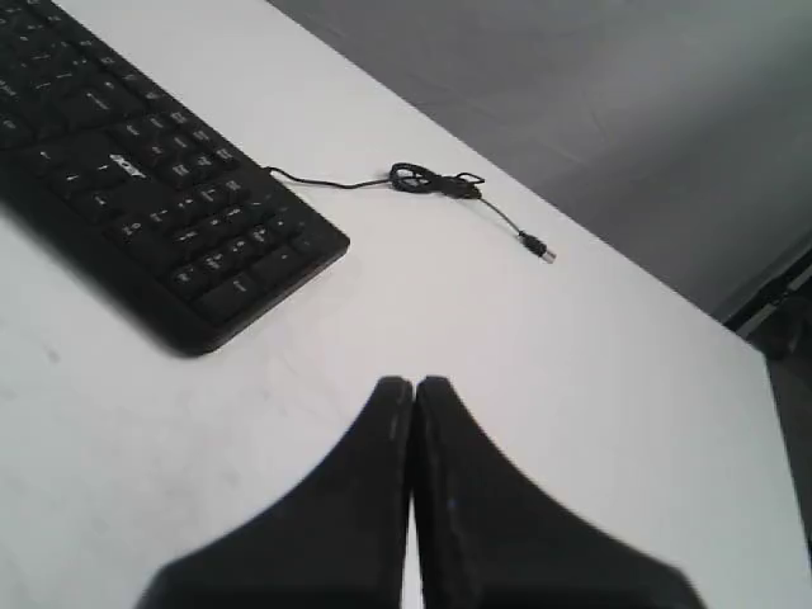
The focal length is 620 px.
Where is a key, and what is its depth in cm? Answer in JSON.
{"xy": [218, 305], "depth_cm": 31.6}
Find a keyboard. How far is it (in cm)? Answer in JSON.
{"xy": [142, 196], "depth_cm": 34.1}
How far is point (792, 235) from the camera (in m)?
1.21
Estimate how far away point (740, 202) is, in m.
1.20
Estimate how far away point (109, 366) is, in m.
0.28
